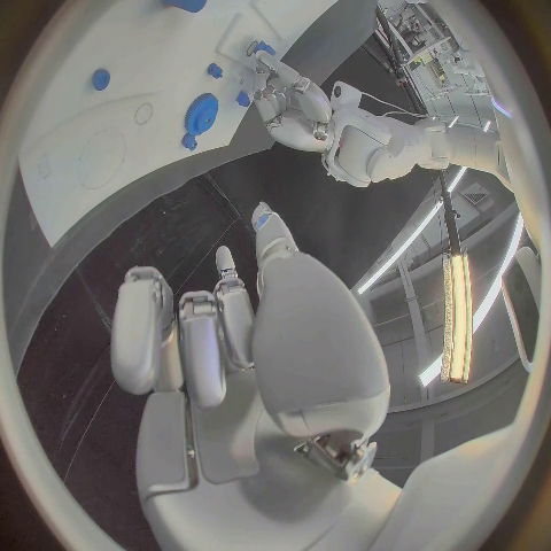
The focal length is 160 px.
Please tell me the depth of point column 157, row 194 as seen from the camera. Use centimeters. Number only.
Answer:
23.2
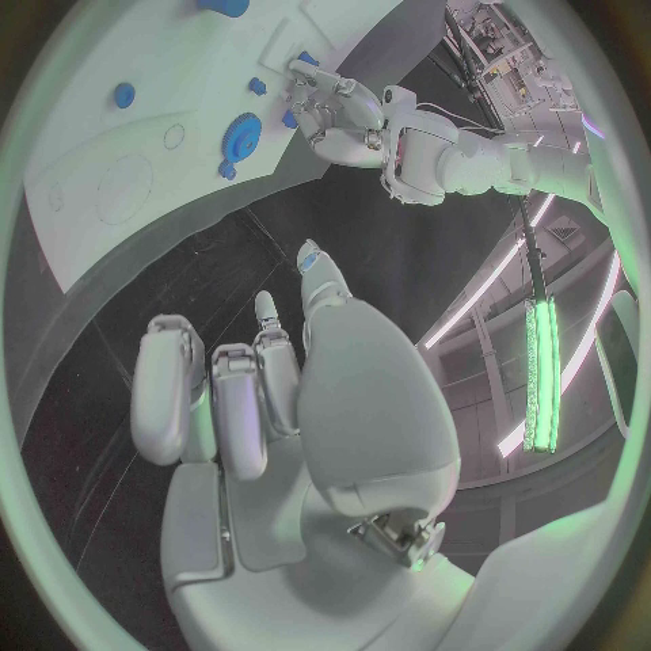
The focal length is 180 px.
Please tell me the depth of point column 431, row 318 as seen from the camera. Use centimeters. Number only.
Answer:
113.4
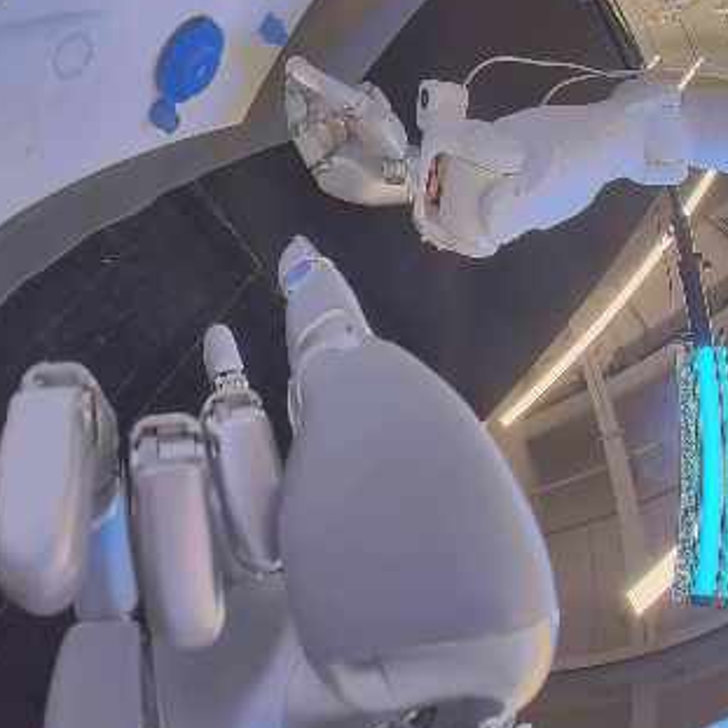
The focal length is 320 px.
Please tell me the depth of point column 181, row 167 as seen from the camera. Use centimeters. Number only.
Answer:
28.1
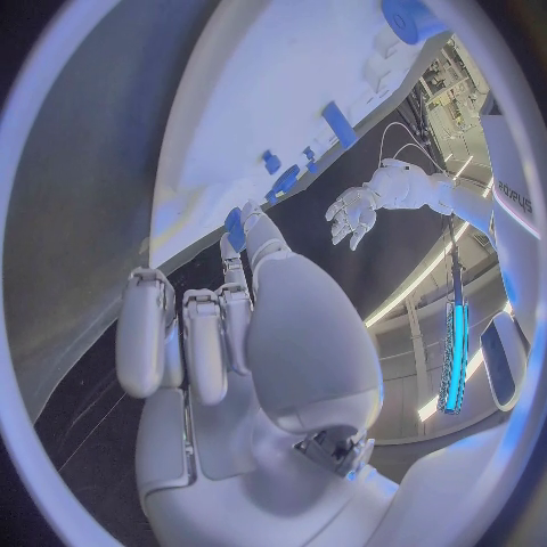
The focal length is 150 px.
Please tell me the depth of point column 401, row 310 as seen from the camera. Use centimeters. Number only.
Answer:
200.4
